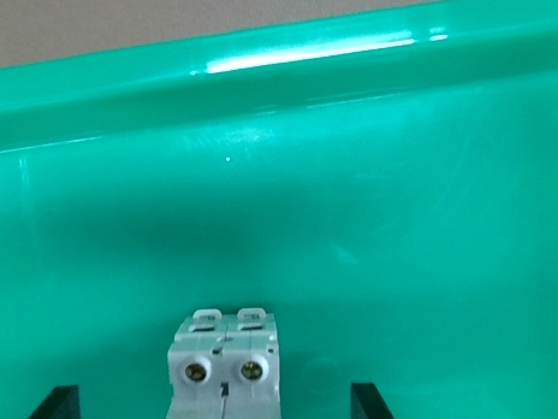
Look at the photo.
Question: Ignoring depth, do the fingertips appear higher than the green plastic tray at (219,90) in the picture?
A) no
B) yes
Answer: A

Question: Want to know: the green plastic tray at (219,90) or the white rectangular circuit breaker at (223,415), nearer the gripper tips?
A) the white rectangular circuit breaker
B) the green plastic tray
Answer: A

